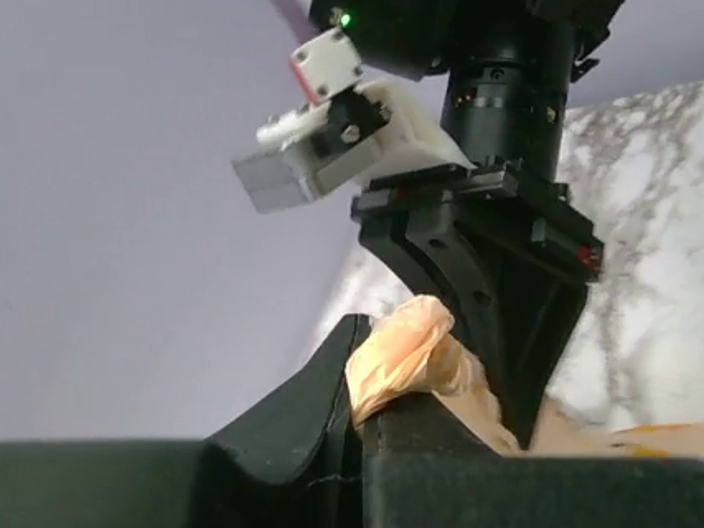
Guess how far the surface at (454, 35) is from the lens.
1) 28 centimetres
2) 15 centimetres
1) 28 centimetres
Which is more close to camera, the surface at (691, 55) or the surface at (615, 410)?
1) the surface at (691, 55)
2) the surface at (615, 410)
2) the surface at (615, 410)
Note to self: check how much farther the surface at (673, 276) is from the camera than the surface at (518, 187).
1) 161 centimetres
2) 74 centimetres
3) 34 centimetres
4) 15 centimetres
3) 34 centimetres
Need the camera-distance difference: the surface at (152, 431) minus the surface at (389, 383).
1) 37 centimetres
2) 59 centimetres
2) 59 centimetres
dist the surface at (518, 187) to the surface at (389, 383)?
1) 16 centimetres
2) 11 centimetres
1) 16 centimetres
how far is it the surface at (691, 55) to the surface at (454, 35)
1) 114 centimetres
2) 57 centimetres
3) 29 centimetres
2) 57 centimetres
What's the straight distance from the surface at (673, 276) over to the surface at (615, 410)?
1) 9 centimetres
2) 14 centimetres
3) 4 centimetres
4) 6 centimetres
2) 14 centimetres
